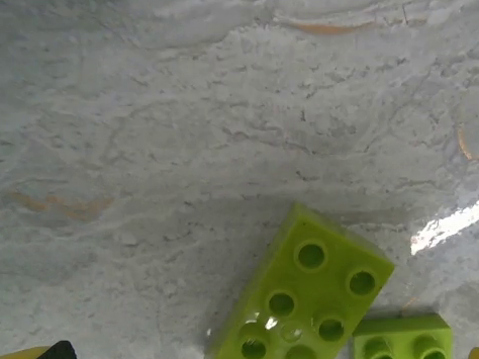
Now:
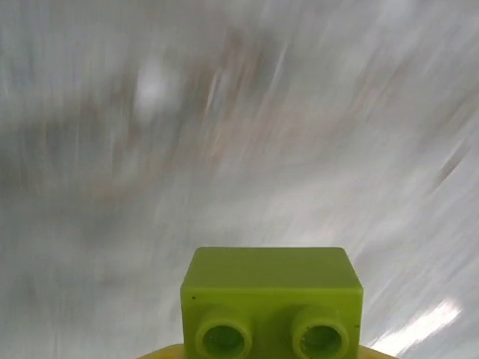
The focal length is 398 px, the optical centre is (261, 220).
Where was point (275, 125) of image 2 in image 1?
out of view
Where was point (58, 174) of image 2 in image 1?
out of view
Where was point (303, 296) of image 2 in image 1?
moved
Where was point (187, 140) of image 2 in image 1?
out of view
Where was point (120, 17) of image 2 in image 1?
out of view
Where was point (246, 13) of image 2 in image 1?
out of view
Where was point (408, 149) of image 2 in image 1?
out of view
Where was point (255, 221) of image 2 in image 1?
out of view
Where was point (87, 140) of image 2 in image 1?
out of view
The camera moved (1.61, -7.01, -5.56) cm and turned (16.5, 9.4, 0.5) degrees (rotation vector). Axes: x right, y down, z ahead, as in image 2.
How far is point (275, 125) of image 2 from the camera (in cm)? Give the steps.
In image 1: out of view, so can't triangulate
Depth by eye ~ 18.9 cm
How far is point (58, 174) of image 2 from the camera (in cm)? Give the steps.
In image 1: out of view, so can't triangulate
Depth by eye ~ 17.4 cm
